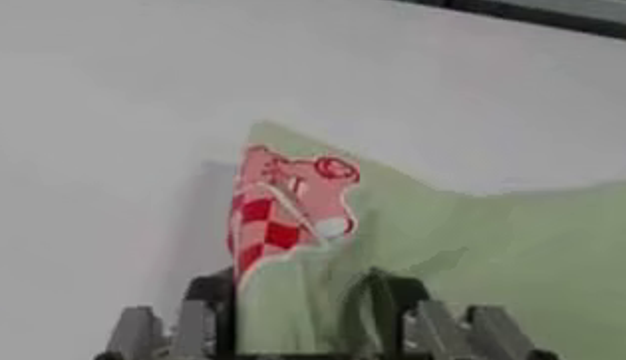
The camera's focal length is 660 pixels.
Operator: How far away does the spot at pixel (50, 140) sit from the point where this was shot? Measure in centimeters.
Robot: 30.4
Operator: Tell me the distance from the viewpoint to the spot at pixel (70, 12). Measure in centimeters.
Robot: 42.3
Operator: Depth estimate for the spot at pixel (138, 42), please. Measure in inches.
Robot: 16.1
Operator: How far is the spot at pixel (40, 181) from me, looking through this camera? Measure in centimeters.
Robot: 27.7
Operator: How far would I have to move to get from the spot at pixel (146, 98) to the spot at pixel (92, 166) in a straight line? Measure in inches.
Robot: 2.9
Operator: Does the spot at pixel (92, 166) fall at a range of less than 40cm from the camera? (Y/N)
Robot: Y
